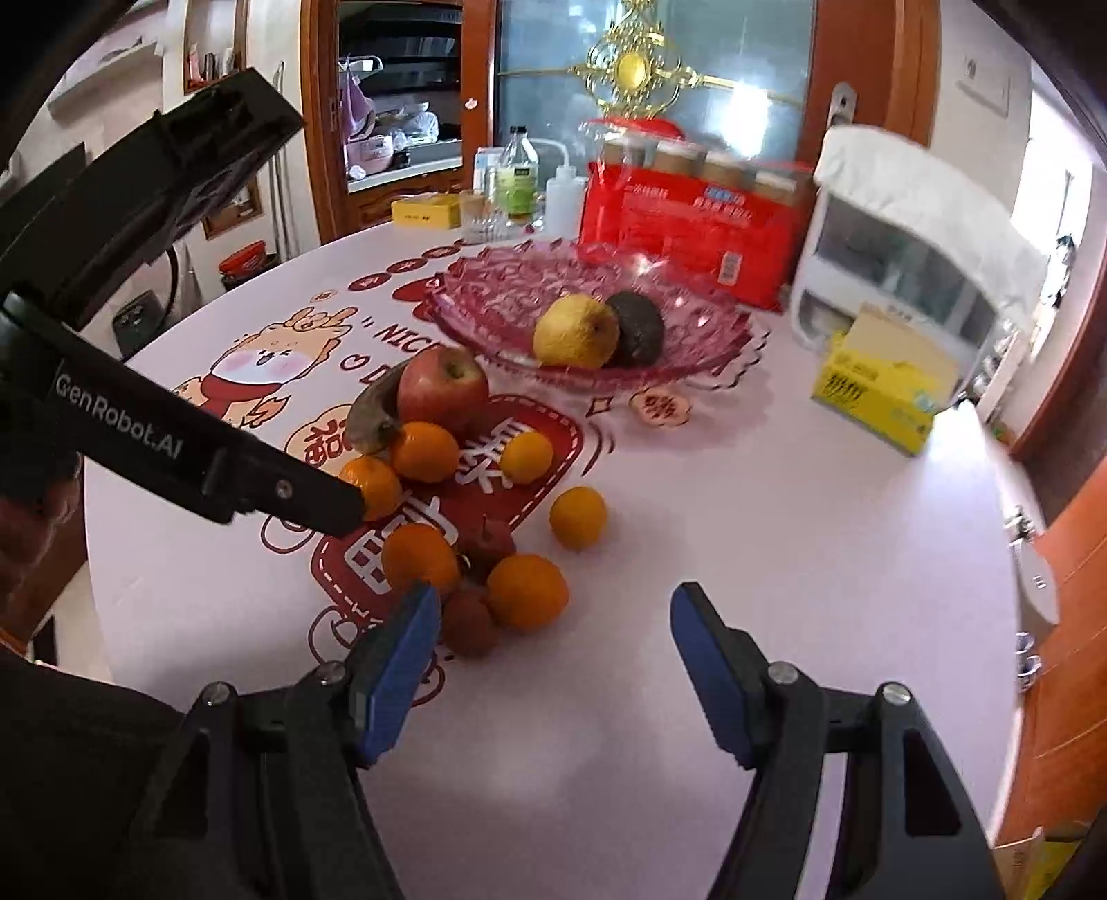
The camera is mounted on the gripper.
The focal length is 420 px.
Relative to the yellow pear, does the orange seen at (528, 592) belong to the background or the foreground of the shot?
the foreground
If pixel rows were numbered from the bottom of the photo upward, which of the orange seen at (528, 592) or the yellow pear would sit on a higher-numbered row?
the yellow pear
If y counts upward from the bottom of the image, does max(y of the red apple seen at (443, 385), y of the orange seen at (528, 592)) equal the y of the red apple?
yes
